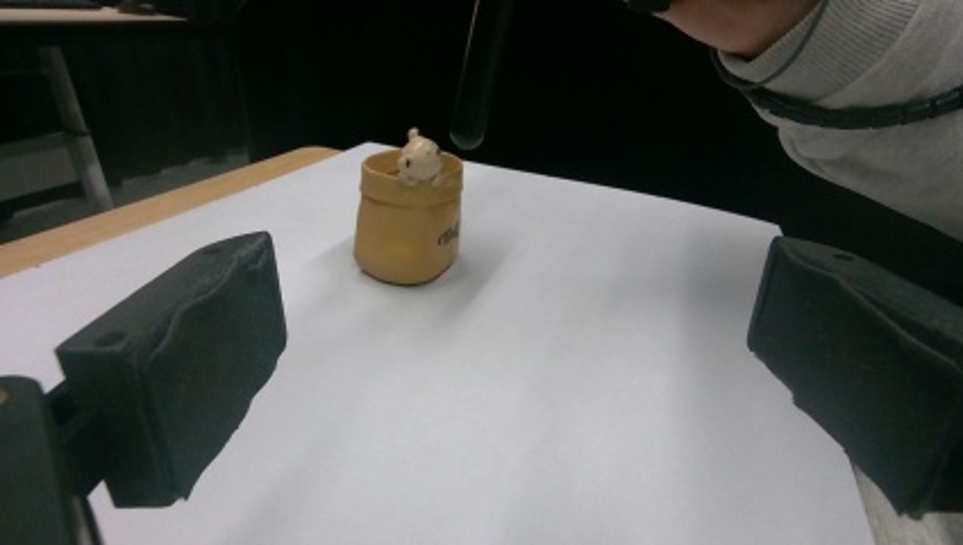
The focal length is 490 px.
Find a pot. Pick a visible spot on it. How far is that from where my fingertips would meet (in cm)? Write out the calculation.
Where the fingertips would meet: pixel (526, 300), depth ≈ 11.2 cm
Pot: pixel (409, 223), depth ≈ 32.5 cm
Ahead = object depth − fingertip depth = 32.5 − 11.2 = 21.3 cm
Right of the fingertips ≈ -5.6 cm
Down from the fingertips ≈ -3.8 cm
Distance = √(ahead² + right² + down²) = √(21.3² + (-5.6)² + (-3.8)²) = 22.3 cm
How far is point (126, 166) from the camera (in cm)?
195.2
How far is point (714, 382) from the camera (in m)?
0.279
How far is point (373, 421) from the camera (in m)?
0.237
